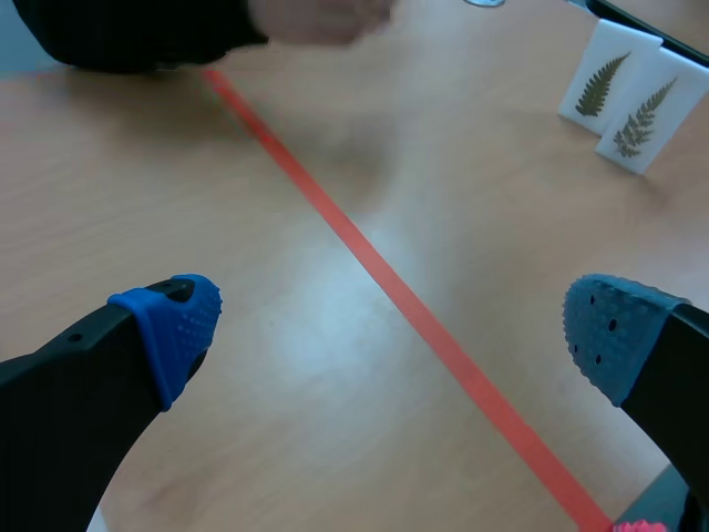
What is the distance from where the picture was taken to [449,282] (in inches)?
14.31

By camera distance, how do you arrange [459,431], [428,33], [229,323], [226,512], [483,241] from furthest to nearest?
[428,33] → [483,241] → [229,323] → [459,431] → [226,512]

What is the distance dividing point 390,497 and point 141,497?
0.152 metres

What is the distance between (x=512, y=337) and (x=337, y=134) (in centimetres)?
27.0

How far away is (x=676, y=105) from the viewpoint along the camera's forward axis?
0.415 meters

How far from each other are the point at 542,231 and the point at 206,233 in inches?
11.90

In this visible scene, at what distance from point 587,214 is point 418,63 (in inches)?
11.11

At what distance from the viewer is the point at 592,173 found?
0.454m

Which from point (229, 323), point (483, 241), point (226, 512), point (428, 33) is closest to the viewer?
point (226, 512)

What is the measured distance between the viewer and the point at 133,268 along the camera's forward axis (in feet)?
1.147

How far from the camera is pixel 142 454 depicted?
0.898ft

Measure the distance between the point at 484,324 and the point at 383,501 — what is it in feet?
0.496

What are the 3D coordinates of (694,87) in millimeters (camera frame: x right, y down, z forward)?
(312, -174, 401)

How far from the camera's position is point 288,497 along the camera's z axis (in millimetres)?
266

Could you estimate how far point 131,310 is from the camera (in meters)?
0.085

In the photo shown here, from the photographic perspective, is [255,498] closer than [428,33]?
Yes

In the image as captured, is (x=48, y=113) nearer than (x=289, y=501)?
No

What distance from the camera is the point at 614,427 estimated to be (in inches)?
11.94

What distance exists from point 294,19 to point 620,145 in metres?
0.359

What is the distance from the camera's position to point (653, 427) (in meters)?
0.087

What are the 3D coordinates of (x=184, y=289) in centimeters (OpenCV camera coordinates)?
(-3.9, 0.3, 9.8)

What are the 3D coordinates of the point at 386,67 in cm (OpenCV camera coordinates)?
(3.4, -25.6, 53.4)

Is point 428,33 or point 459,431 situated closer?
point 459,431
